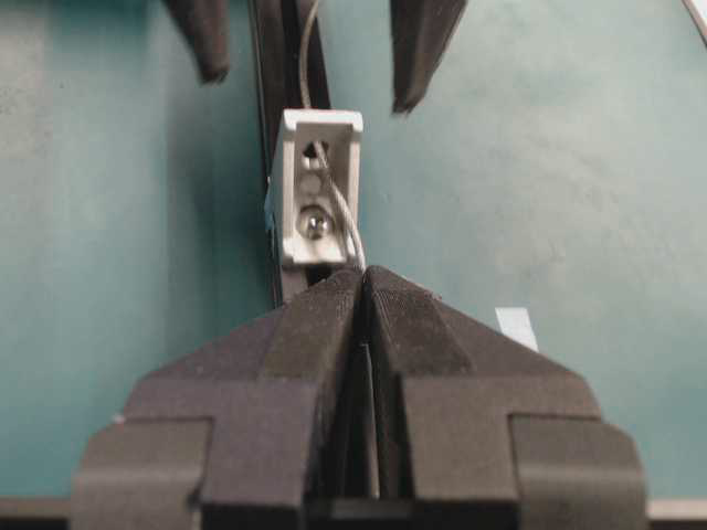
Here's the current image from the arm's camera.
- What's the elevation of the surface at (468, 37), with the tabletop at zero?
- 0.000 m
